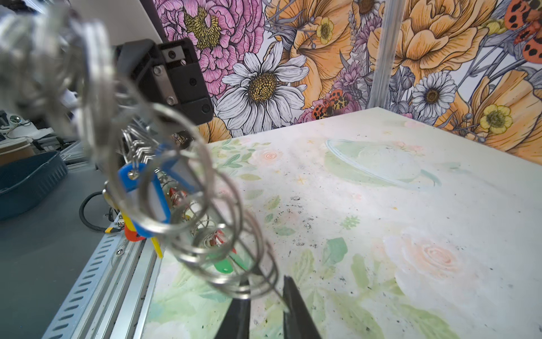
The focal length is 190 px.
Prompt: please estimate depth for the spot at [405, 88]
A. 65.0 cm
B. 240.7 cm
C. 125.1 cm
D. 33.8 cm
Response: A. 65.0 cm

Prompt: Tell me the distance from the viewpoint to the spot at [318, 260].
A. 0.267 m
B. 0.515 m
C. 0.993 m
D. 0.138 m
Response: A. 0.267 m

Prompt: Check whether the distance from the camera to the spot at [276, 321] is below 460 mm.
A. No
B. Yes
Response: B. Yes

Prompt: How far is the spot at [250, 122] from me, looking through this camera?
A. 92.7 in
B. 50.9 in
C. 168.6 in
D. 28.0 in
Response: D. 28.0 in

